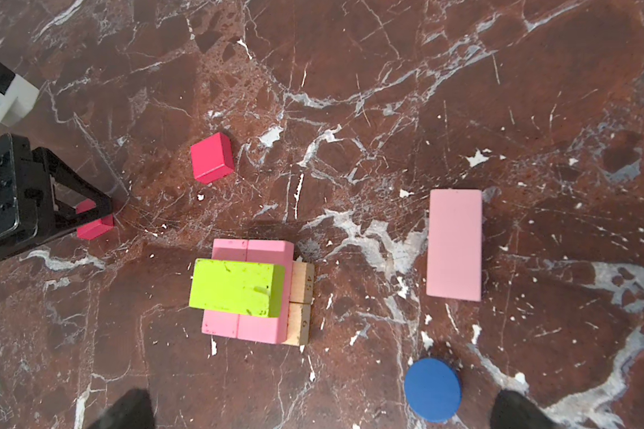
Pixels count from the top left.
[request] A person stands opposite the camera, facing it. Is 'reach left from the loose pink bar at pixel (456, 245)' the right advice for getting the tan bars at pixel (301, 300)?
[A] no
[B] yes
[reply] A
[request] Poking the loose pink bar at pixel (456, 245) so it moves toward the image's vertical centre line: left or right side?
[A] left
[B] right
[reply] B
